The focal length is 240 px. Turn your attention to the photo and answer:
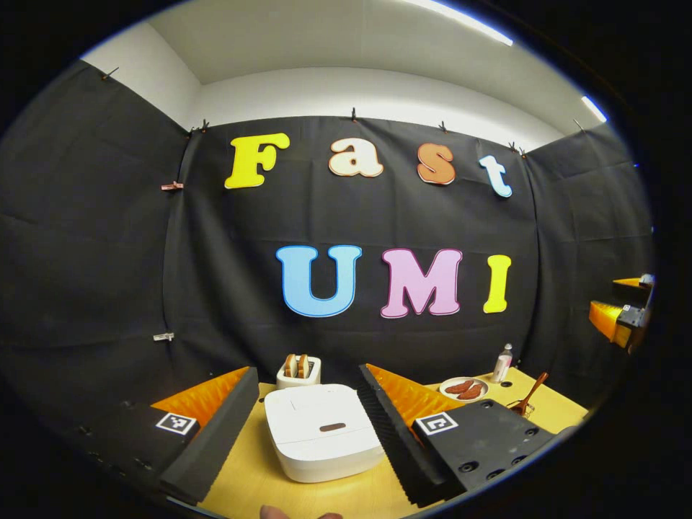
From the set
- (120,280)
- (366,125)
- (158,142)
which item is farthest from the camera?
(366,125)

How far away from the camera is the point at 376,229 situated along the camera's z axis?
90.1 centimetres

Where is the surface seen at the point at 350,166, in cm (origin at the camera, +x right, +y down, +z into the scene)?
(3.3, -45.0, 91.4)

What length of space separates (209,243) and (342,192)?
1.942 feet

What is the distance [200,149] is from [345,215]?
80.8cm

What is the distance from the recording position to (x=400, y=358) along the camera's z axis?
849 mm

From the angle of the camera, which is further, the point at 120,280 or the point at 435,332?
the point at 435,332

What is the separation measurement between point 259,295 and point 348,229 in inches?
18.03

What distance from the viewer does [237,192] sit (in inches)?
33.48

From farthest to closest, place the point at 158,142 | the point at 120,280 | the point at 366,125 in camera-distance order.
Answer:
1. the point at 366,125
2. the point at 158,142
3. the point at 120,280

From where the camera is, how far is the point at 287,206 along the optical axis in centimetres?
87.6

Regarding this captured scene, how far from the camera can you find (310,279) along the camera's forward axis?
2.833ft

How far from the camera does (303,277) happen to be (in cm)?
86.2

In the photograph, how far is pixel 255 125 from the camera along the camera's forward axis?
2.928 ft

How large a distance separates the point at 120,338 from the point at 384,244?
3.541 feet

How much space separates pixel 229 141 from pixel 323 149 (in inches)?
18.04

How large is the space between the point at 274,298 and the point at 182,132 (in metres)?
1.072

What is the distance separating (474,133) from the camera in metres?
1.045

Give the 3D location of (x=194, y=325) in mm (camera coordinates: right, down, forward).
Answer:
(-625, 319, 777)

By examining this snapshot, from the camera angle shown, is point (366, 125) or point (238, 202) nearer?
point (238, 202)

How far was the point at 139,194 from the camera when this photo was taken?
591mm

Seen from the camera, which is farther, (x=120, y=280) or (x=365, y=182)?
(x=365, y=182)

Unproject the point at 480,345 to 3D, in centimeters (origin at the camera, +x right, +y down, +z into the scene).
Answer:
(66.3, 44.7, 89.5)
